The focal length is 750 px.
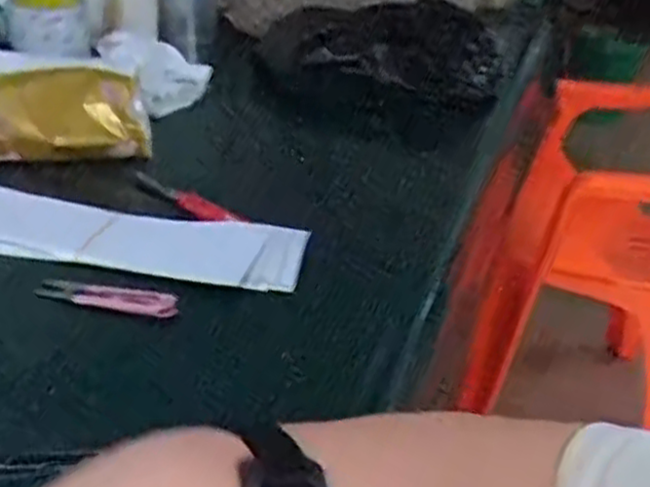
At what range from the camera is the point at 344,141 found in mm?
1061

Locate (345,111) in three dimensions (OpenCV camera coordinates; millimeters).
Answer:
(27, -178, 1014)

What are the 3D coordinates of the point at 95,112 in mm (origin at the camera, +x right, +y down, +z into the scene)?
(-213, -121, 691)

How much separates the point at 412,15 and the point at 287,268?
454 mm

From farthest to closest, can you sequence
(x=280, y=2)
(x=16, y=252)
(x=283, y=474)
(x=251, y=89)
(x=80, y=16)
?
(x=251, y=89) → (x=280, y=2) → (x=80, y=16) → (x=16, y=252) → (x=283, y=474)

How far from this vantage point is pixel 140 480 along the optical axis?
0.894 feet

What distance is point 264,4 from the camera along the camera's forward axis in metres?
1.031

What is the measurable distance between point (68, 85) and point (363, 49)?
35.0 centimetres

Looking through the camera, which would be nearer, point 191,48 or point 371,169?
point 191,48

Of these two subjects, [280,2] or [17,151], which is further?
[280,2]

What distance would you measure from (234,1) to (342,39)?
23.8cm

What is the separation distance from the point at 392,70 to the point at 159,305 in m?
0.481

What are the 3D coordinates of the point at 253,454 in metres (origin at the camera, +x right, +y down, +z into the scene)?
(-0.027, 0.081, 0.287)

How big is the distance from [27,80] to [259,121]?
1.693ft

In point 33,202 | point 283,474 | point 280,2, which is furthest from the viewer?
point 280,2

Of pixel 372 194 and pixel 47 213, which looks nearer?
pixel 47 213

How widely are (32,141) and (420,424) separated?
477 millimetres

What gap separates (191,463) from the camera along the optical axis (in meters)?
0.277

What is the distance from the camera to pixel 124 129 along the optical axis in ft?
2.246

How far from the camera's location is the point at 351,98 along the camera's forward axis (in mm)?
980

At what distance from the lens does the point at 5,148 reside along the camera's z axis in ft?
2.160

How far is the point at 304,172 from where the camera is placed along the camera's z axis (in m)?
1.196

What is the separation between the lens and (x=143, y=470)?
0.904ft
